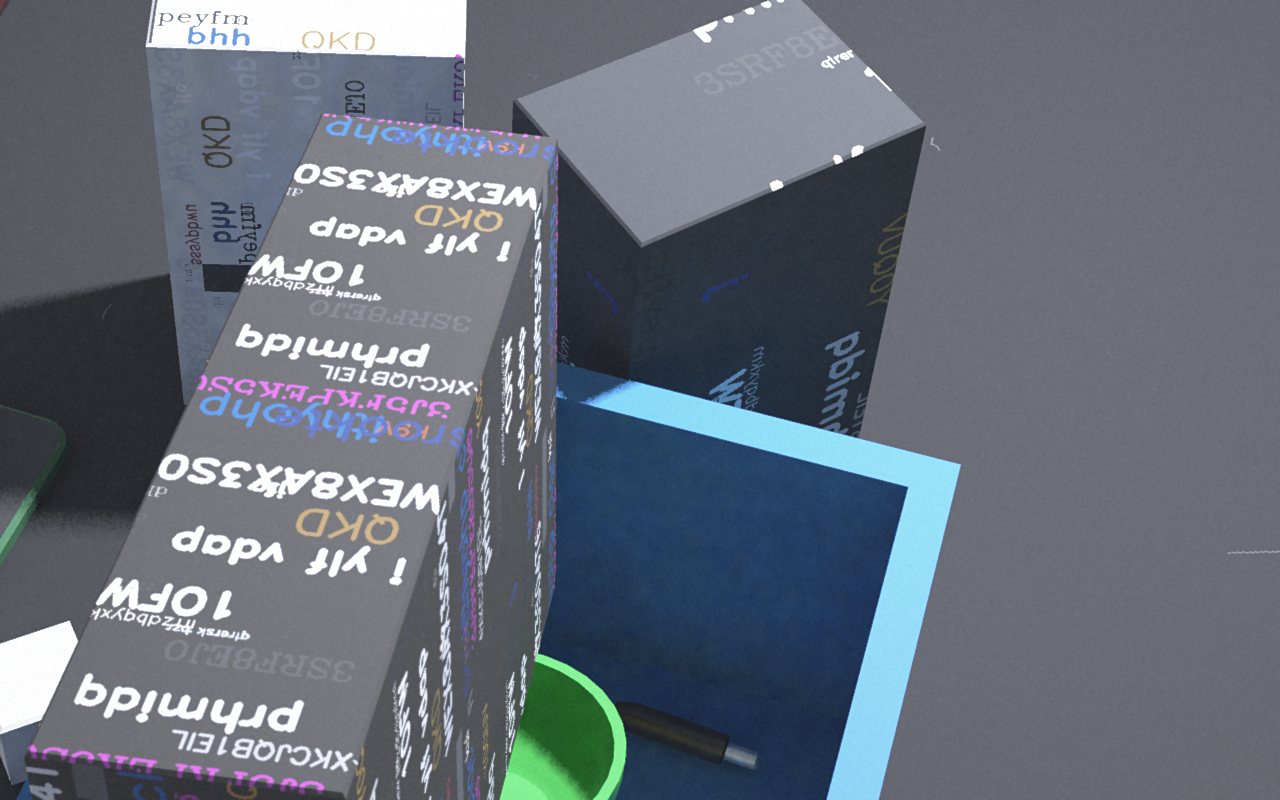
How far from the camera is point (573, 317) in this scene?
28.66 inches

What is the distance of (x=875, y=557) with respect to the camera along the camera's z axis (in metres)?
0.708

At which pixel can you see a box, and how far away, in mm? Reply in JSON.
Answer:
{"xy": [731, 214], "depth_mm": 685}

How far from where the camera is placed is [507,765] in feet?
2.104

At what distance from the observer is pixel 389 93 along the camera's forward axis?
73.1cm

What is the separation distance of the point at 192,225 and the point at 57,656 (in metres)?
0.139

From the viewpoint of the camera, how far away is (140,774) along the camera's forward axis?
0.442 m

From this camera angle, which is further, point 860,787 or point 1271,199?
point 1271,199

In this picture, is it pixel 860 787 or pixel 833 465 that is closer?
pixel 860 787

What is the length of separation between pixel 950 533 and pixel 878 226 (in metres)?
0.136

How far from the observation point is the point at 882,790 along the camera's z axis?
2.488ft

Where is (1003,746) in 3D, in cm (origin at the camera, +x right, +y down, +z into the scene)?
(11.3, 10.7, 77.2)

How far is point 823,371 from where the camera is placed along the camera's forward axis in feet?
2.538

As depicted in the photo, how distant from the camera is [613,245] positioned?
2.248 feet

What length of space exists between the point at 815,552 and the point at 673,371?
0.219ft

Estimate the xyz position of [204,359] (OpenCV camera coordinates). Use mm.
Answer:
(-143, -13, 819)

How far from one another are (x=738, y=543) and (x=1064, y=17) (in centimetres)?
36.9

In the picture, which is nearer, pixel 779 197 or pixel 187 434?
pixel 187 434
